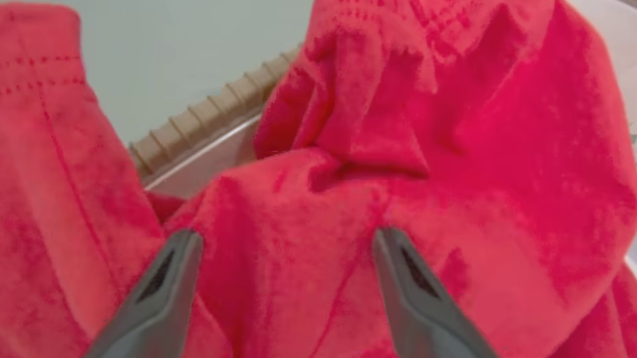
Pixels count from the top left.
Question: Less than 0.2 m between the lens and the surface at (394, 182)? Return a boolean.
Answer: True

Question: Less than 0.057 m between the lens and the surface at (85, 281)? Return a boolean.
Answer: False

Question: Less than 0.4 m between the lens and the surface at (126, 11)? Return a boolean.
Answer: True

